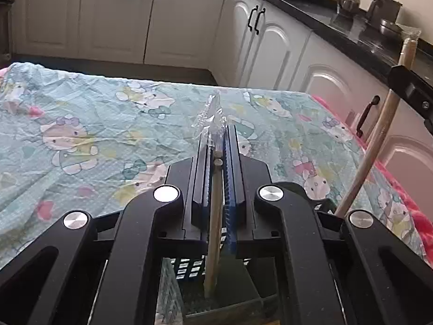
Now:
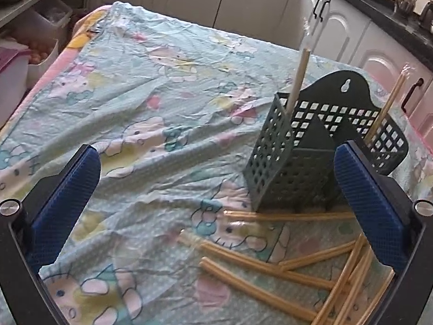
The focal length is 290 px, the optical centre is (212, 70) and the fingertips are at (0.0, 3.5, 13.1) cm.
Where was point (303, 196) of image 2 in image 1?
[229, 321]
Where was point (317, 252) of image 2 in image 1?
out of view
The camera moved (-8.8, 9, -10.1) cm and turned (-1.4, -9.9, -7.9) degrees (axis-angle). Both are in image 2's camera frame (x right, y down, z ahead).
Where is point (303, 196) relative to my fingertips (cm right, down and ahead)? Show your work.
In image 1: (229, 321)
Lens distortion: too large to triangulate
Depth ≈ 30.2 cm
Right of the camera ≈ 10.5 cm
Down from the camera ≈ 14.7 cm
Offset = (right, down, depth) - fingertips = (10.5, 14.7, 30.2) - (0.0, 3.5, 13.1) = (10.5, 11.2, 17.1) cm
Between the fingers? no
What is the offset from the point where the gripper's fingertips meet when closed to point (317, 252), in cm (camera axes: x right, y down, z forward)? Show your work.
In image 1: out of view, so can't triangulate
Depth ≈ 26.1 cm
Right of the camera ≈ 11.6 cm
Down from the camera ≈ 20.3 cm
Offset = (right, down, depth) - fingertips = (11.6, 20.3, 26.1) - (0.0, 3.5, 13.1) = (11.6, 16.8, 13.0) cm
Between the fingers? no
